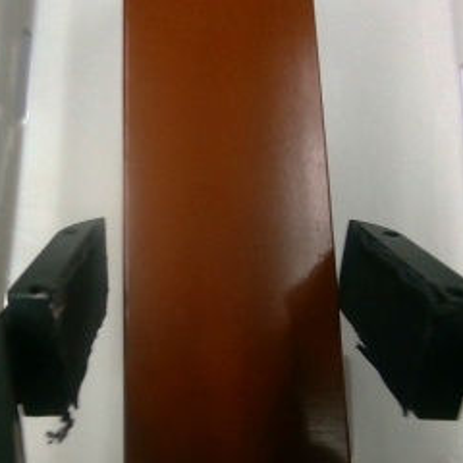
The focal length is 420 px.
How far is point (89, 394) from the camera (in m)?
0.139
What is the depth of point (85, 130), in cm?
15.1
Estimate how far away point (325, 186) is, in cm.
8.9
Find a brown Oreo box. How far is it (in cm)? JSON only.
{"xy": [222, 240], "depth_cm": 9.3}
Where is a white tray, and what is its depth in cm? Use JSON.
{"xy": [66, 116], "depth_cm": 15.1}
